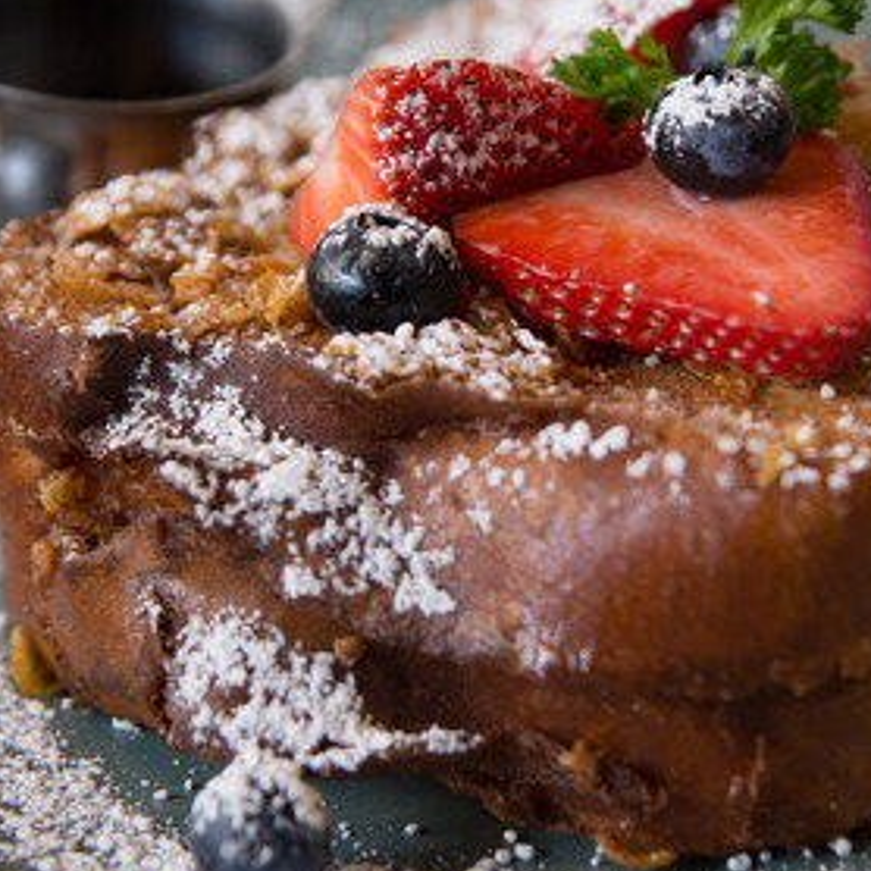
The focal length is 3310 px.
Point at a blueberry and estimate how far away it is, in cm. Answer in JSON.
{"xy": [383, 271], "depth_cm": 30.4}
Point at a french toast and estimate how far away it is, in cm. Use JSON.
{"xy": [640, 480], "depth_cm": 29.0}
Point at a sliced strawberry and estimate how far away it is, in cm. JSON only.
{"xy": [697, 264], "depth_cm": 30.4}
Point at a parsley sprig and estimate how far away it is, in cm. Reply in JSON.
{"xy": [766, 14], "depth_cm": 32.4}
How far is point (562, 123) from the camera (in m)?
0.320
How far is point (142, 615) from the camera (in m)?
0.316
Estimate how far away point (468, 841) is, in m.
0.305
